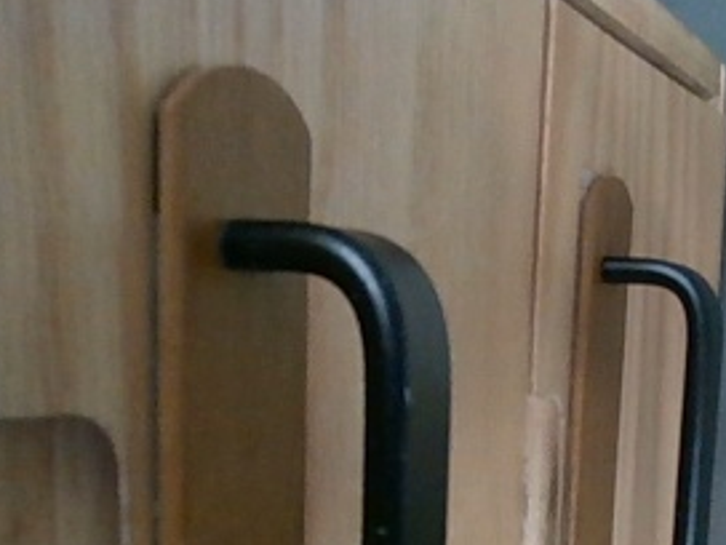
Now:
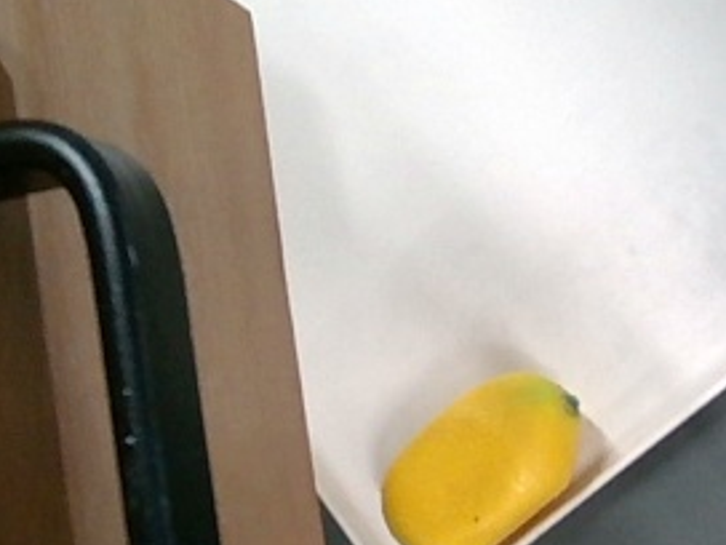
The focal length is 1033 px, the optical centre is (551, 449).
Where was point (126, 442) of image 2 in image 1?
moved
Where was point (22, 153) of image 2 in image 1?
moved
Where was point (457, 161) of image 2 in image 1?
out of view
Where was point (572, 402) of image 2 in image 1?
out of view
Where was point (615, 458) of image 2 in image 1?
out of view
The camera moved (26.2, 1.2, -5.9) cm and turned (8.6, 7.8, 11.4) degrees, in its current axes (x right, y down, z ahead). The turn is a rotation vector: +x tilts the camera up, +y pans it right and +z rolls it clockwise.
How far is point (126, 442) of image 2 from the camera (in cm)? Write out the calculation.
Same point in image 1: it moved, so can't triangulate
Depth by eye ≈ 13.4 cm
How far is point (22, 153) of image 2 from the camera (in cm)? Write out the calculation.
Same point in image 1: it moved, so can't triangulate
Depth by eye ≈ 14.4 cm
